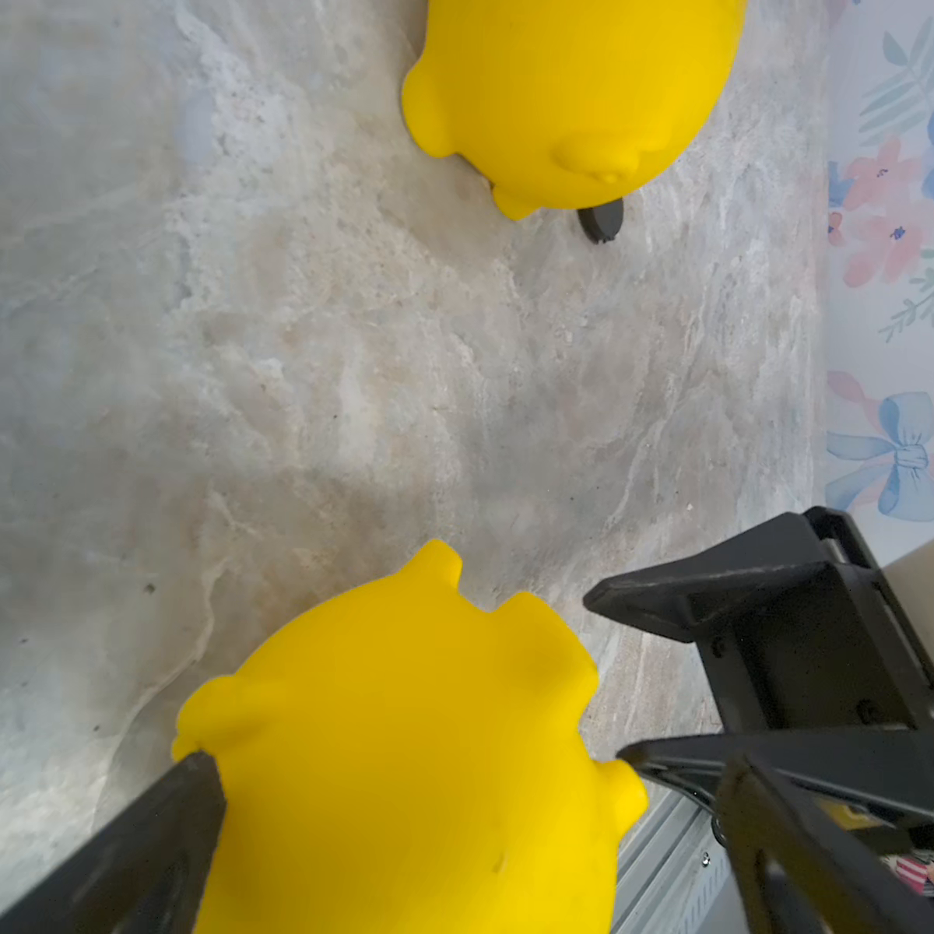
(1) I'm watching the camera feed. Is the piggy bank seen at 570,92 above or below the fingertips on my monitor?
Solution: Above
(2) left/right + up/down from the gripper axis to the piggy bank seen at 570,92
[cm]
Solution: Right by 2.8 cm / up by 11.2 cm
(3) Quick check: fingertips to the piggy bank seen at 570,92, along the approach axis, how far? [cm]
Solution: 11.7 cm
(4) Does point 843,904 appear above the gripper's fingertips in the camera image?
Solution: No
